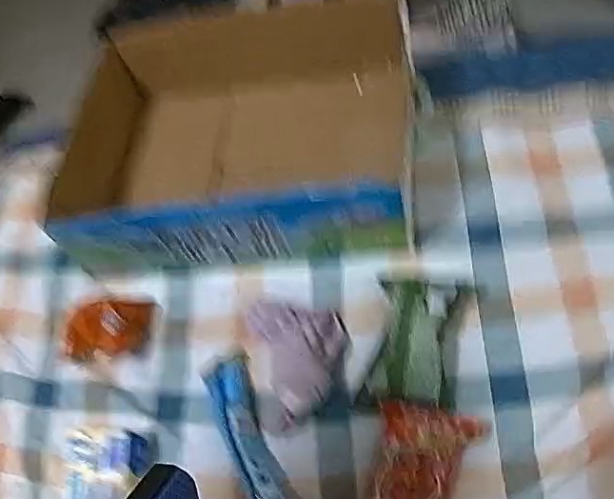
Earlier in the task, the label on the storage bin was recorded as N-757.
How far away from the viewer does the lilac cloth at x=300, y=355 sit in metres?
0.491 m
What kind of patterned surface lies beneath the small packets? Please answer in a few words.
A checked cloth
Find the distance between the green packet at x=414, y=341 and the camera. Give it in metres.
0.477 m
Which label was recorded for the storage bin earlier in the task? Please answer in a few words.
Label N-757
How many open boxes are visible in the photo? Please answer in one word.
One
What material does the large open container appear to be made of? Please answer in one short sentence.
It appears to be made of cardboard.
